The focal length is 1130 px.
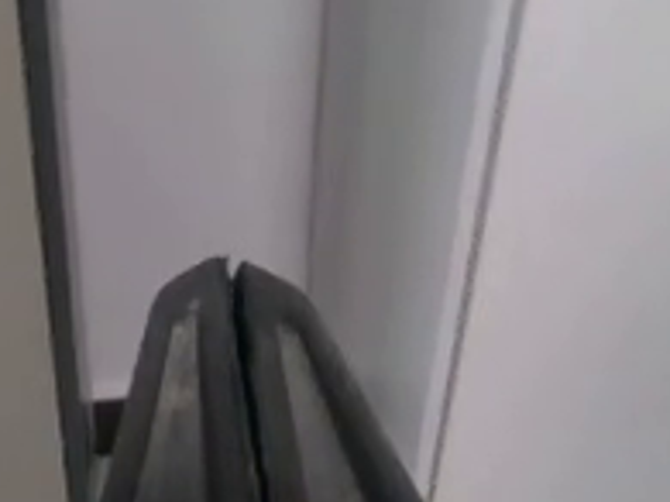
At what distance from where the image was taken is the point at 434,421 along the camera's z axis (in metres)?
0.73

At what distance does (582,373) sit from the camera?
0.73m

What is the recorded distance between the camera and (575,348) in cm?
72.0

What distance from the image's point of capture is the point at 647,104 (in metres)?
0.63

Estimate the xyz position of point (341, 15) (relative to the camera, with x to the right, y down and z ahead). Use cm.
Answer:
(0.1, -17.3, 86.7)

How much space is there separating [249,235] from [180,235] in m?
0.06

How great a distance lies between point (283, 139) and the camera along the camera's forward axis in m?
0.97

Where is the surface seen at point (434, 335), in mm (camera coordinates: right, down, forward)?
(57, 52, 698)

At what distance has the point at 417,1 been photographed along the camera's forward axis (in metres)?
0.70

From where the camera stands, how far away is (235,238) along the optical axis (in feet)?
3.31

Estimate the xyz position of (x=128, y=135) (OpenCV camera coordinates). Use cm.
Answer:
(-17.3, -9.6, 94.0)

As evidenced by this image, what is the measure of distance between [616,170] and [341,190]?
0.28 metres

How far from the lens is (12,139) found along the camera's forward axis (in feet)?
1.86

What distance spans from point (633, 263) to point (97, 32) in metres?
0.45

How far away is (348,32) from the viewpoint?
847 millimetres

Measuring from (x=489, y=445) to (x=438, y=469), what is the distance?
3.7 centimetres
